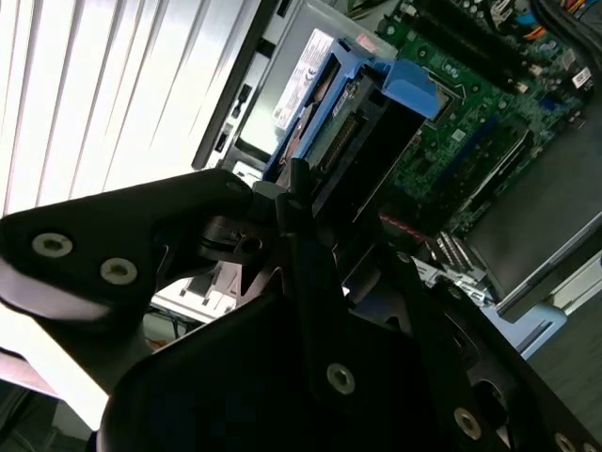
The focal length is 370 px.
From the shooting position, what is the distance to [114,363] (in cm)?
6.6

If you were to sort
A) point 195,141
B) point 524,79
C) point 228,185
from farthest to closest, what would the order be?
1. point 524,79
2. point 195,141
3. point 228,185

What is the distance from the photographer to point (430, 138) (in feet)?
1.464

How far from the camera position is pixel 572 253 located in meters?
0.342

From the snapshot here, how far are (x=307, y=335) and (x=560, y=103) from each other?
47.6 centimetres

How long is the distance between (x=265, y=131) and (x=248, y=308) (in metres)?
0.244

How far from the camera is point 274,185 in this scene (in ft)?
0.431

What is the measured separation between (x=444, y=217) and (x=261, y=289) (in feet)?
1.228

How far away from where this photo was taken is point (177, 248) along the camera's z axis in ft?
0.324

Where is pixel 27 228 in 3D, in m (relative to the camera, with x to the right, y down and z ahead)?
(-0.051, 0.001, 0.068)

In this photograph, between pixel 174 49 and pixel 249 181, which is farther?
pixel 174 49

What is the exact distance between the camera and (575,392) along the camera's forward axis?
207.6 centimetres

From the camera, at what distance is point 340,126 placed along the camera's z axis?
13.5cm

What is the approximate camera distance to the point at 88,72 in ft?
1.422

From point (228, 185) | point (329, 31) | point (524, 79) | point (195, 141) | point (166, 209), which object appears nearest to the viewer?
point (166, 209)

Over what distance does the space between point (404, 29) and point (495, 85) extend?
4.72 inches

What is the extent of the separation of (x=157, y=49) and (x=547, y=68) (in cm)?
43.3

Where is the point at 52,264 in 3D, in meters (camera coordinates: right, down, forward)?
(-0.044, 0.007, 0.065)

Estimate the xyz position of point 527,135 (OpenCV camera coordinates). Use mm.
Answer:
(230, -90, 374)

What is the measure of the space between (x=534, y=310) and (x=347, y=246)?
0.562m

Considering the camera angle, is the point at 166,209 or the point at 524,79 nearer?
the point at 166,209

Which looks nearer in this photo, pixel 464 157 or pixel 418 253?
pixel 418 253

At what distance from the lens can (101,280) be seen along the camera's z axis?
6.6 centimetres
